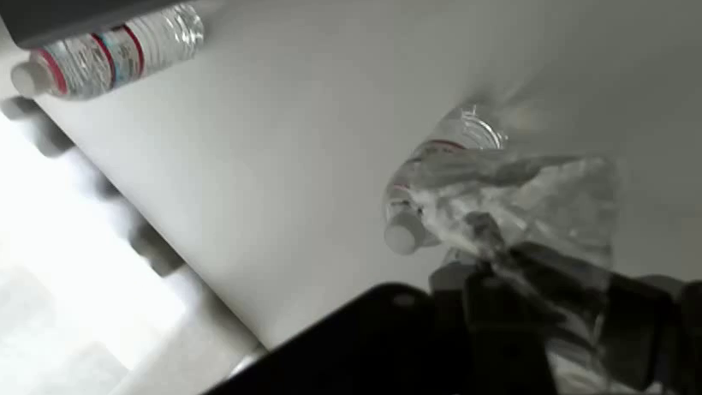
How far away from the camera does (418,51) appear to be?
0.567 meters

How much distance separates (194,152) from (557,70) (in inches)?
16.38

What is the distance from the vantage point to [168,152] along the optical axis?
0.753 meters

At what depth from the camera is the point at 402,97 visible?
593 mm

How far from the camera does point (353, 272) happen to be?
0.710 m

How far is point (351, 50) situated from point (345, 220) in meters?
0.188

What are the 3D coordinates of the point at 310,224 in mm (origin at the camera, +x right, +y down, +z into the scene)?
(-45, 31, 708)

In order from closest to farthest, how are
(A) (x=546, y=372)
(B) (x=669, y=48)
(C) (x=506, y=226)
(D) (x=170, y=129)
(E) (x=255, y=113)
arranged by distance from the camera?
(A) (x=546, y=372) → (C) (x=506, y=226) → (B) (x=669, y=48) → (E) (x=255, y=113) → (D) (x=170, y=129)

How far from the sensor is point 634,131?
0.515 m

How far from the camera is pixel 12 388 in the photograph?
2.207 ft

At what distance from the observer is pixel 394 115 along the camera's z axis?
0.605 meters

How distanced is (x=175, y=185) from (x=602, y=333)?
715 mm

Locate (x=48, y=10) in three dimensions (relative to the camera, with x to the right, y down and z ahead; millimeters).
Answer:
(-212, -132, 451)

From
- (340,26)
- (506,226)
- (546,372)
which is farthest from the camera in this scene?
(340,26)

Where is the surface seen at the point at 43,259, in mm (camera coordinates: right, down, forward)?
(-351, 70, 739)

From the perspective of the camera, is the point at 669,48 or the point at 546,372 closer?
the point at 546,372

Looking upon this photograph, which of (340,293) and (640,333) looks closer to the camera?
(640,333)

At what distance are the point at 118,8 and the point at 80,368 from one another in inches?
17.84

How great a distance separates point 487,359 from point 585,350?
21mm

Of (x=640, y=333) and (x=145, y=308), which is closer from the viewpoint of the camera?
(x=640, y=333)

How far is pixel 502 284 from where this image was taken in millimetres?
127

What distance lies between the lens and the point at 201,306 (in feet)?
2.695

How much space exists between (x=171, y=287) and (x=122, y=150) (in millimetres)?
181
